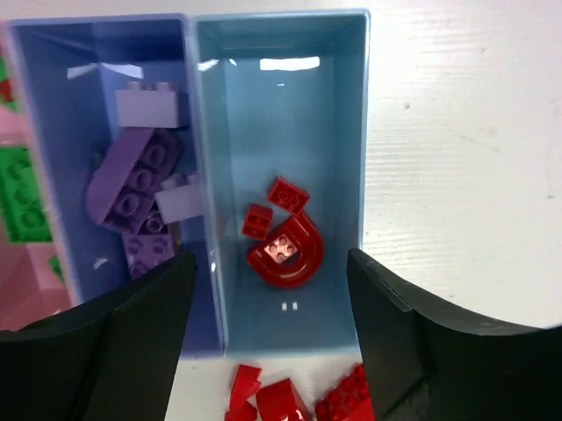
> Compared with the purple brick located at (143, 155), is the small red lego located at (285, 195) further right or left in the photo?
right
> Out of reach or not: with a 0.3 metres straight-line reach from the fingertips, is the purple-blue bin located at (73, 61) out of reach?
no
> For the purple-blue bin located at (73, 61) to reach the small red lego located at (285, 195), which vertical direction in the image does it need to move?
down
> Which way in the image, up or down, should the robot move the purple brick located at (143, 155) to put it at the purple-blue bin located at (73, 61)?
up
